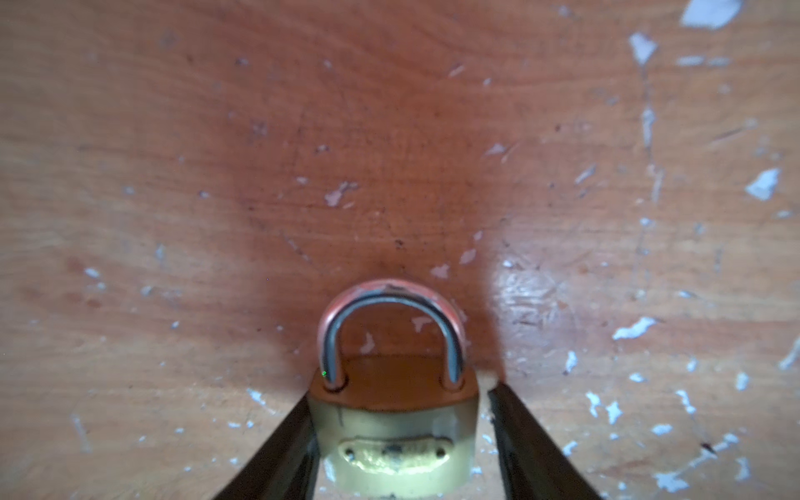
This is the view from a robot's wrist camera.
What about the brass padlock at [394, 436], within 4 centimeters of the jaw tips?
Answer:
yes
